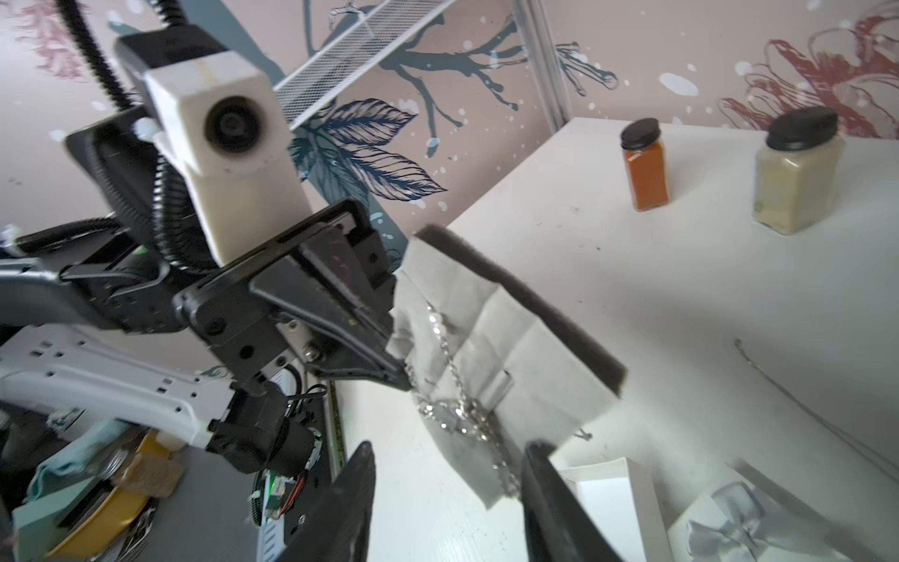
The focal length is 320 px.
Work out how far the grey satin bow @ (760, 525) is from the camera's viewpoint. I need it in centimetres. -> 20 cm
vertical distance from gripper axis to the grey satin bow @ (760, 525) (tool frame) in centimetres? -> down 13 cm
Which way, and how far, should the hand shift sideways to be centered on the grey satin bow @ (760, 525) in centimetres? -> right 20 cm
